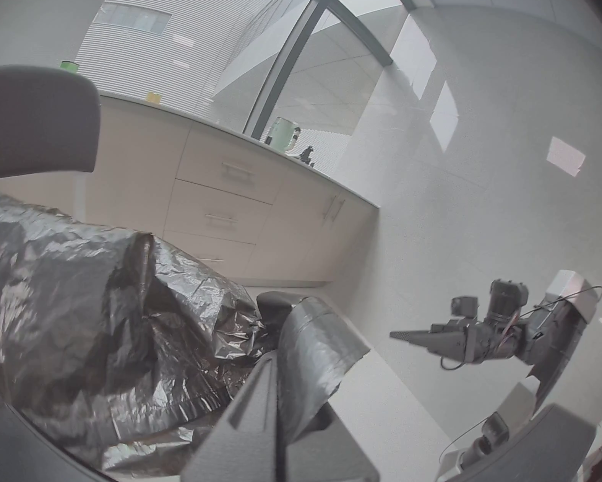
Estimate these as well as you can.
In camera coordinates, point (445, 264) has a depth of 98 cm.
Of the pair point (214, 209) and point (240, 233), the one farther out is point (240, 233).
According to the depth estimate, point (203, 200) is 74 cm from the camera.
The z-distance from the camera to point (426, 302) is 102 cm.
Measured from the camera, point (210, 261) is 90 cm away.
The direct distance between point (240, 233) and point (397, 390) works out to 126 cm.
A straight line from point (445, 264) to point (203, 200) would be 127 cm long.
